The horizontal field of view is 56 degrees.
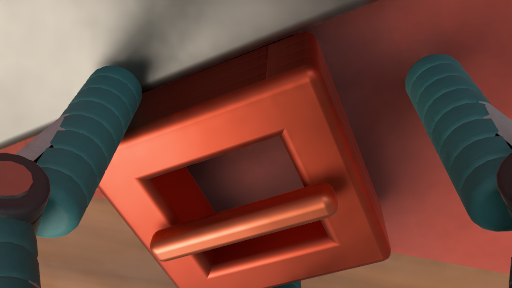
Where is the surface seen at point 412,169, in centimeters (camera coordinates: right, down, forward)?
(4.8, 0.8, 14.6)

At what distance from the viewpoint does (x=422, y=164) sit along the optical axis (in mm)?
145

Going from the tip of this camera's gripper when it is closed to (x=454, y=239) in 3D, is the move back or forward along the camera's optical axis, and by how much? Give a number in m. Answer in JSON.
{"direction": "forward", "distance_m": 0.032}

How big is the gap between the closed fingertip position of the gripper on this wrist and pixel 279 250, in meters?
0.03

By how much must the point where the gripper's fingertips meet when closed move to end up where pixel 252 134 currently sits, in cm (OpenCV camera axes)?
(-0.6, -0.9, -1.7)

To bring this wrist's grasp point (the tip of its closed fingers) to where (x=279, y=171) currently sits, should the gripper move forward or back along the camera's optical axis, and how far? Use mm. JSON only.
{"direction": "forward", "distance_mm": 19}

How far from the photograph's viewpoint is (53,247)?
0.607 ft

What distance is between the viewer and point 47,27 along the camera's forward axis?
116 mm

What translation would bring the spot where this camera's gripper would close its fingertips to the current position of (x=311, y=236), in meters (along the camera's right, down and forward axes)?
(0.011, 0.019, 0.006)

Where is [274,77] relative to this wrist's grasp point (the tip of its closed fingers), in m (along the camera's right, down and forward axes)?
(-0.001, -0.022, -0.023)

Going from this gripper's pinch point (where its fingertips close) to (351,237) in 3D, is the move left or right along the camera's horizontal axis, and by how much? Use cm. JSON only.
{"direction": "right", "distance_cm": 2.1}

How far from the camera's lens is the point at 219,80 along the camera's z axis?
11.7cm

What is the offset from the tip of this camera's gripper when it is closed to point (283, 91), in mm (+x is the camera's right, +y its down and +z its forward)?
(1, -19, -24)

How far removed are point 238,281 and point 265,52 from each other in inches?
2.71

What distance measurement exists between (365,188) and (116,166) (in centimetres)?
6.3

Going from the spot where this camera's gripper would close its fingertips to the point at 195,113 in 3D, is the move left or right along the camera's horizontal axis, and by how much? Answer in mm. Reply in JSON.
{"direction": "left", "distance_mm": 19}

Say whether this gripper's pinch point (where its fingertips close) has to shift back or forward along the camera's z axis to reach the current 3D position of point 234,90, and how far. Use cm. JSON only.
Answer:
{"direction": "back", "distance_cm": 2.0}

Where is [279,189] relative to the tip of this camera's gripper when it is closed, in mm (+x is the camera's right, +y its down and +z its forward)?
(3, 8, 23)

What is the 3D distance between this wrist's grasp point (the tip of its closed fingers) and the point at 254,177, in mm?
22
